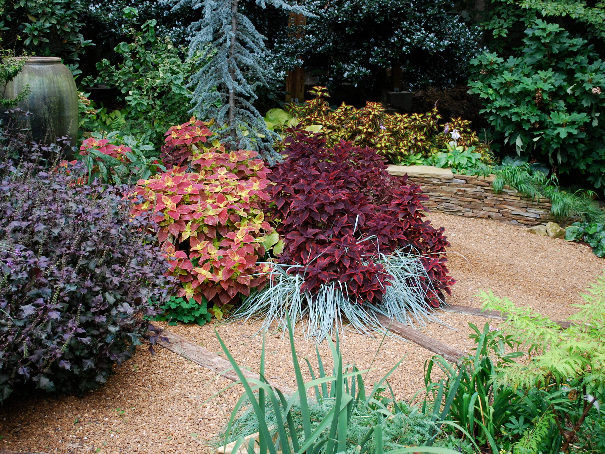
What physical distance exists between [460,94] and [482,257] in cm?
314

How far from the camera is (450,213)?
608 cm

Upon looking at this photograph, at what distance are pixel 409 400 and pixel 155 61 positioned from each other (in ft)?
14.3

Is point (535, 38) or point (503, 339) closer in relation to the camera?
point (503, 339)

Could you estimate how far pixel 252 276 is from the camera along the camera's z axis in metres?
3.24

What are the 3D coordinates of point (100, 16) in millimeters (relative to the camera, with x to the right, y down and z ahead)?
(-2440, -2538, 6098)

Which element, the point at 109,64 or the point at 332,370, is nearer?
the point at 332,370

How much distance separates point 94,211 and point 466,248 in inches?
148

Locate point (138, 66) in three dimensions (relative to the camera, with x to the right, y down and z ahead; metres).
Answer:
(-1.72, -1.69, 5.31)

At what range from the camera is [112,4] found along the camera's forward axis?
6.25 meters

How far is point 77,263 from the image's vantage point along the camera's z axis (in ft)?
7.30

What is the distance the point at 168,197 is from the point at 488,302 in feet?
6.74

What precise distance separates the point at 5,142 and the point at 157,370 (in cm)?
253

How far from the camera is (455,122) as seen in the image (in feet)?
21.3

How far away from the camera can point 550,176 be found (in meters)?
6.59

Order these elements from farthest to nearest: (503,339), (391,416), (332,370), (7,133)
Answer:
(7,133) → (332,370) → (503,339) → (391,416)

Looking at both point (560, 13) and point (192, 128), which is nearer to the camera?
point (192, 128)

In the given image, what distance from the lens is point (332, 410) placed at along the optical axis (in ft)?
5.00

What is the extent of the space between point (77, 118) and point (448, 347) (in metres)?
3.82

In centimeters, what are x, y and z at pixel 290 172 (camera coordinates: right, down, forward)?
(-9, -39, 355)

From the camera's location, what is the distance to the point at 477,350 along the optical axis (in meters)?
2.05

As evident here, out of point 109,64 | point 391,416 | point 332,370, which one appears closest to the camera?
point 391,416

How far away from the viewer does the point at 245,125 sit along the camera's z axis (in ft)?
14.3
